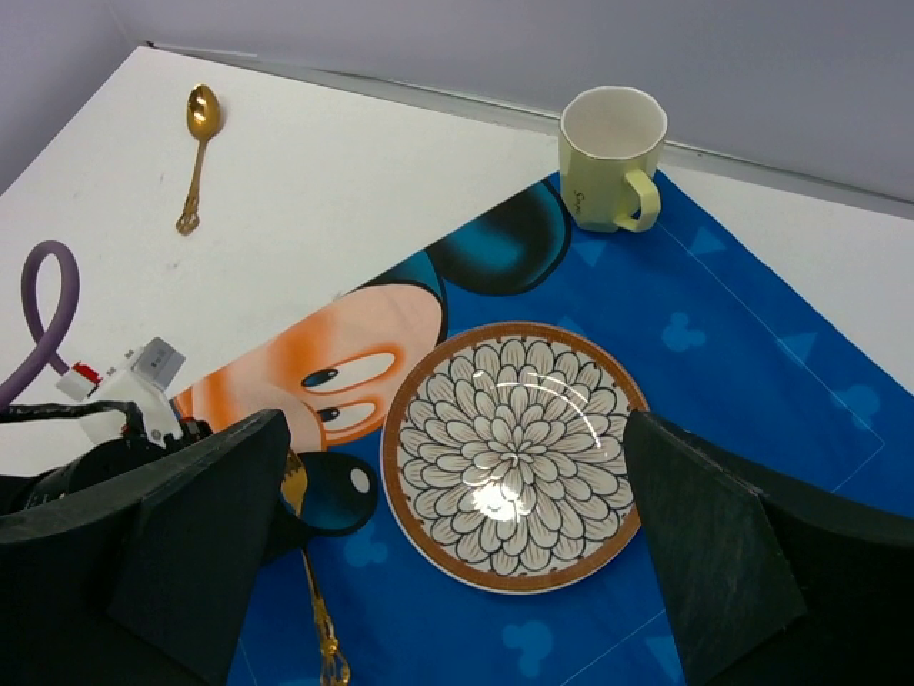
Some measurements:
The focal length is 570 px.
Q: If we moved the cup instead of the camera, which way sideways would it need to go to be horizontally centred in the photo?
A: left
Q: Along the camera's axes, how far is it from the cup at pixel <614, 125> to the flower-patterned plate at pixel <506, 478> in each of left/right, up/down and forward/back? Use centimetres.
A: 9.4 cm left / 28.6 cm down / 3.4 cm back
